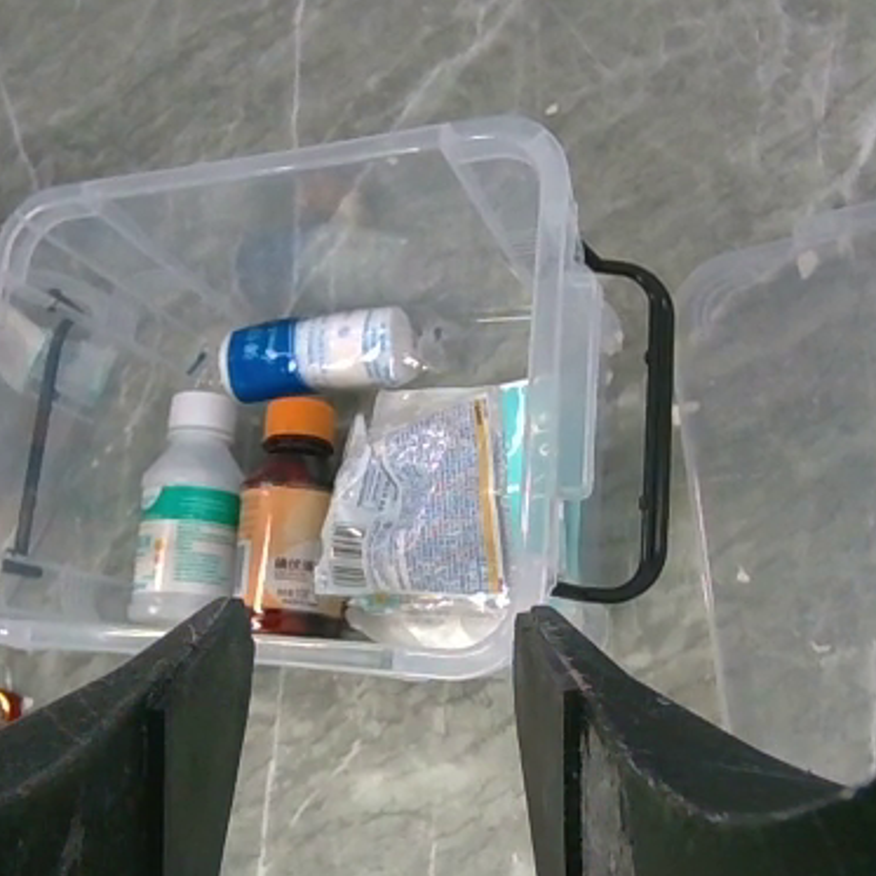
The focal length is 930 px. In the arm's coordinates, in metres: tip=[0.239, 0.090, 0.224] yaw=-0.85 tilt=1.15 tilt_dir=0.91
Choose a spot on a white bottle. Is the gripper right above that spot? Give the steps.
White bottle: at (189, 517)
Going straight down, the gripper lands at: (636, 682)
Error right in the image ≈ -0.169 m
Error up in the image ≈ 0.066 m
Image right, in the arm's axes = (cos(yaw), sin(yaw)) = (cos(-0.85), sin(-0.85)) = (0.660, -0.751)
Image up, in the arm's axes = (-sin(yaw), cos(yaw)) = (0.751, 0.660)
Move = error right × image right + error up × image up = -0.169 × (0.660, -0.751) + 0.066 × (0.751, 0.660) = (-0.062, 0.170) m
New position = tip + move = (0.239, 0.090) + (-0.062, 0.170) = (0.177, 0.260) m
Distance to move = √((-0.062)² + 0.170²) = 0.181 m
Lined up (within 0.02 m)? 0.181 ≥ 0.02, so no
